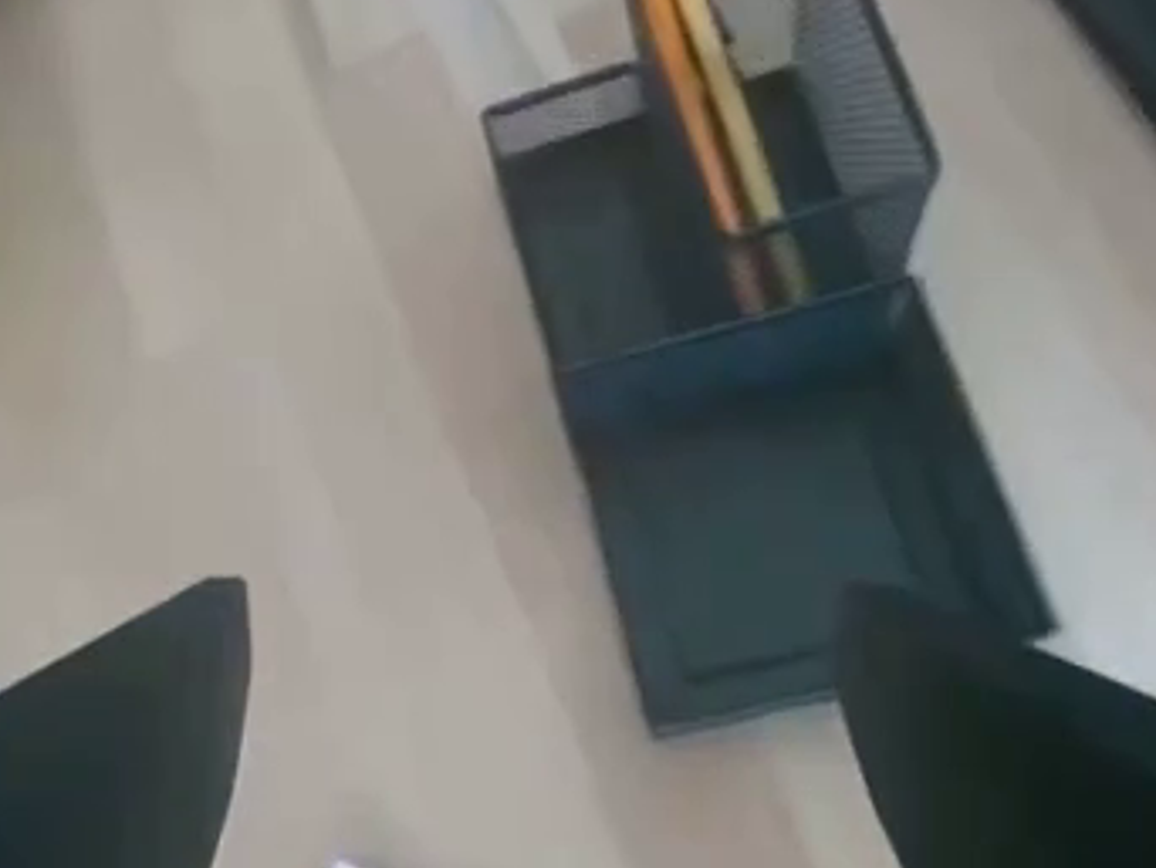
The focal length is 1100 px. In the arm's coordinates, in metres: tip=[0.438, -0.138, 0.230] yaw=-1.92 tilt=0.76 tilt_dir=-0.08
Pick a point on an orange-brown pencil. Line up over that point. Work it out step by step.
Orange-brown pencil: at (674, 62)
Spot straight below the gripper: (670, 817)
Error right in the picture ~ 0.021 m
Error up in the picture ~ 0.186 m
Picture right, in the arm's axes = (cos(yaw), sin(yaw)) = (cos(-1.92), sin(-1.92)) = (-0.342, -0.940)
Picture up, in the arm's axes = (-sin(yaw), cos(yaw)) = (0.940, -0.342)
Move = error right * picture right + error up * picture up = 0.021 * (-0.342, -0.940) + 0.186 * (0.940, -0.342) = (0.168, -0.083) m
New position = tip + move = (0.438, -0.138) + (0.168, -0.083) = (0.606, -0.221) m
Distance to move = sqrt(0.168**2 + (-0.083)**2) = 0.187 m
Already lined up (within 0.02 m)? 0.187 >= 0.02, so no
